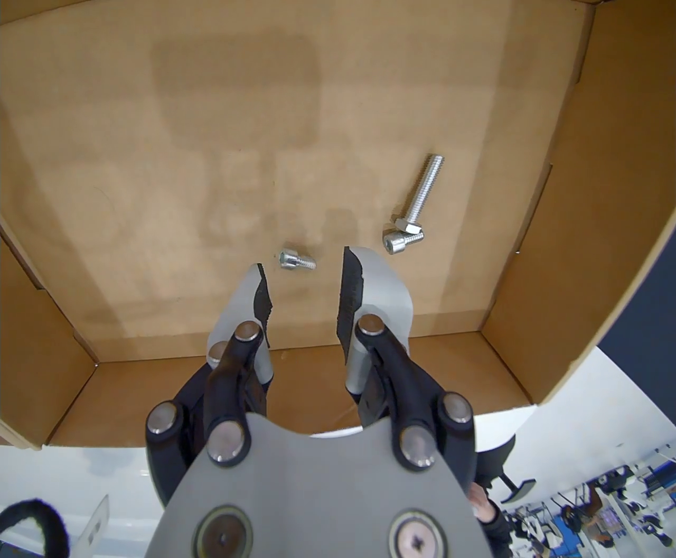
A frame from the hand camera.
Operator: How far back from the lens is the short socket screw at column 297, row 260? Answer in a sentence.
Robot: The image puts the short socket screw at column 297, row 260 at a depth of 0.147m.
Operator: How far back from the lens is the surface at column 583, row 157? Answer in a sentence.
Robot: The image puts the surface at column 583, row 157 at a depth of 0.111m.
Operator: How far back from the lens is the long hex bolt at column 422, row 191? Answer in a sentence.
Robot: The image puts the long hex bolt at column 422, row 191 at a depth of 0.128m.
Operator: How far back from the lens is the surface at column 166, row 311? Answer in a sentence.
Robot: The image puts the surface at column 166, row 311 at a depth of 0.167m.
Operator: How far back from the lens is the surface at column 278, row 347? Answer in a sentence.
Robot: The image puts the surface at column 278, row 347 at a depth of 0.192m.
